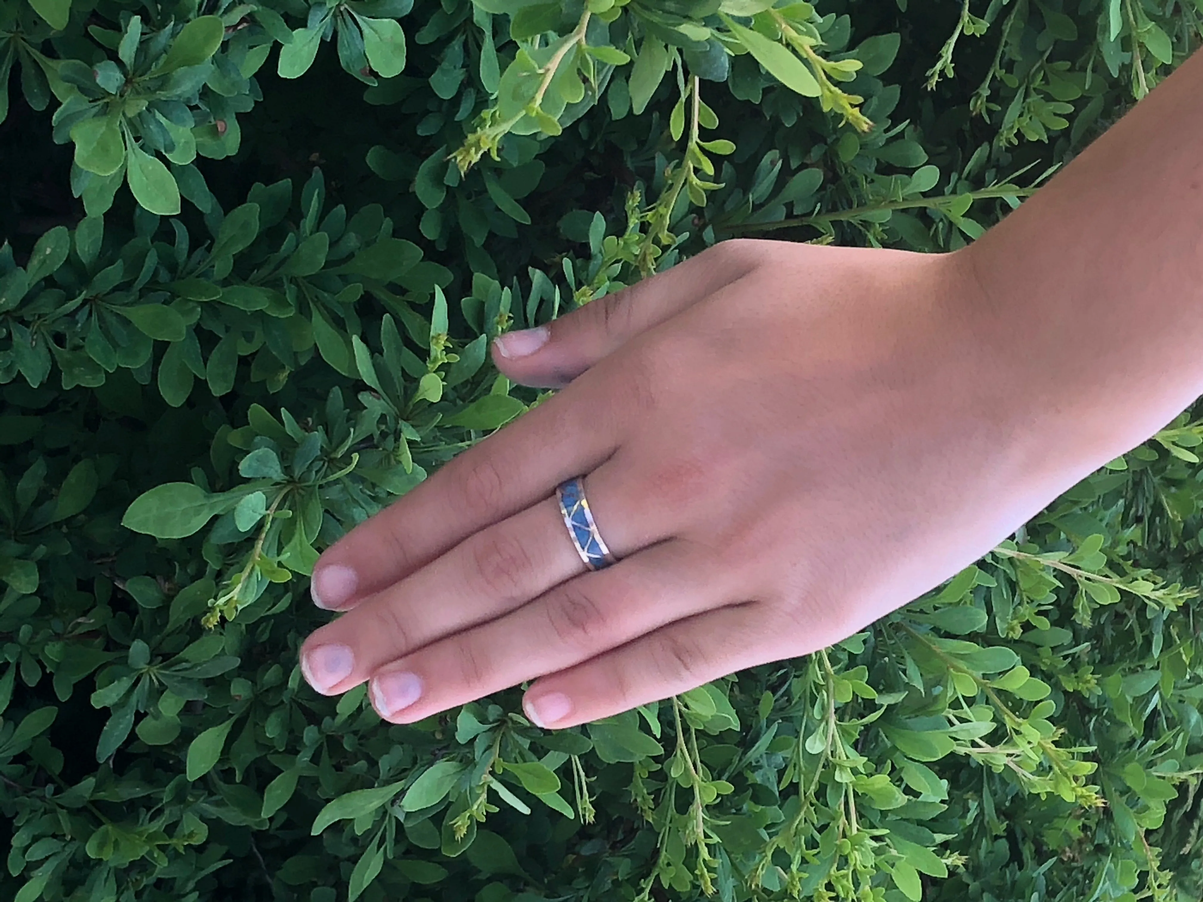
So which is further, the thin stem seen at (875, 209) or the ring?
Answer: thin stem
